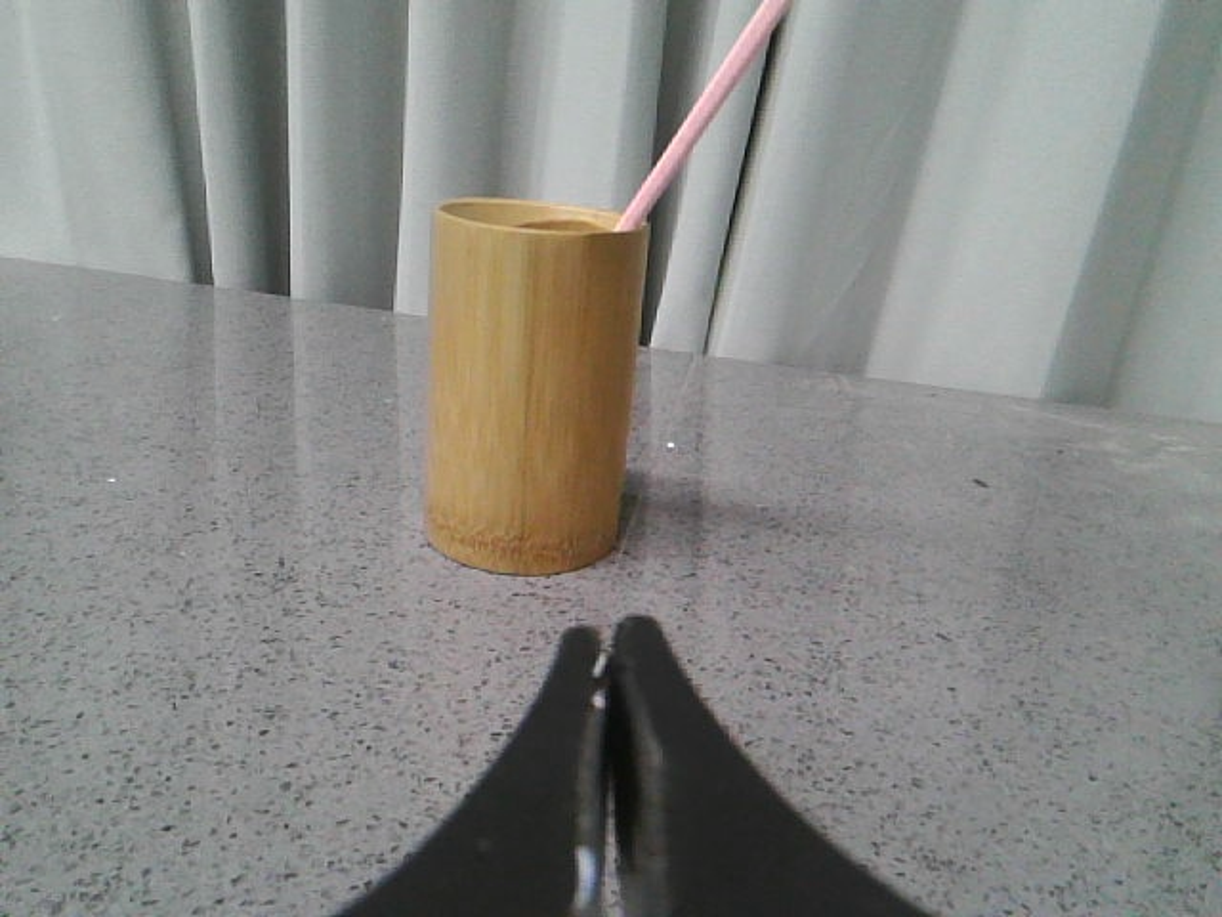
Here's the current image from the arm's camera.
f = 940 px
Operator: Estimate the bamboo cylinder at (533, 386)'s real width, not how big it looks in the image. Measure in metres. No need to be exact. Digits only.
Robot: 0.07
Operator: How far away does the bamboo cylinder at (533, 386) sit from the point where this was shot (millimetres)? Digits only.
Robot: 324
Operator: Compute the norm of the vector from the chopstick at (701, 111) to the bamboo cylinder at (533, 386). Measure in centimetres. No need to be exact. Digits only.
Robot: 11
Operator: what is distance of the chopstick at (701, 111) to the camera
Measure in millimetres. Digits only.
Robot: 318
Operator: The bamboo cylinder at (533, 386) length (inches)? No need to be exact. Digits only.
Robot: 6
